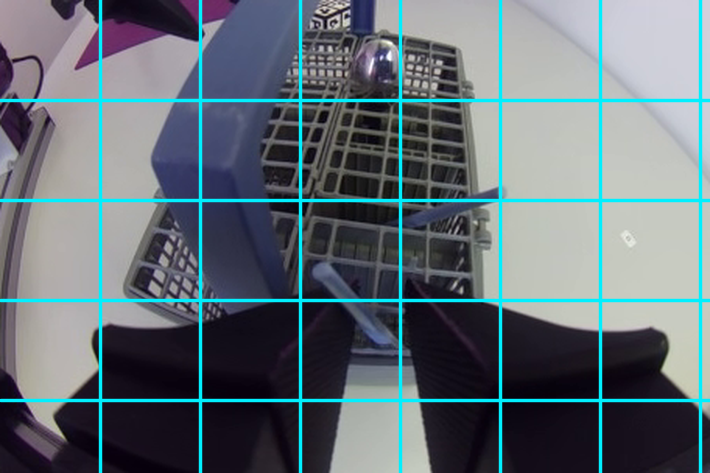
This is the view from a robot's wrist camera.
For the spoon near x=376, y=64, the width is 3.0 cm.
